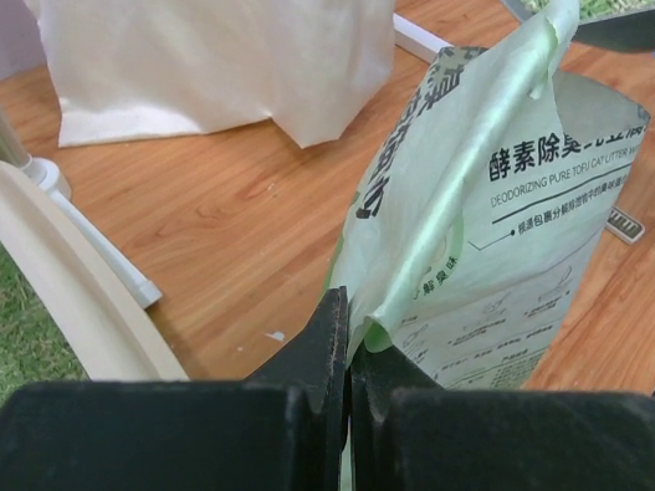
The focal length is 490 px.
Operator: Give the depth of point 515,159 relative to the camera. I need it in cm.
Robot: 18.5 cm
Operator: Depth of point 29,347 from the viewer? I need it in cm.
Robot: 34.5 cm
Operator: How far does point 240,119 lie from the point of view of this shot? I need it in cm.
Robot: 50.4 cm
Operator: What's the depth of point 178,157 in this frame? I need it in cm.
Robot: 49.6 cm
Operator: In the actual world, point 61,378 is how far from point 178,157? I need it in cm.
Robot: 24.4 cm
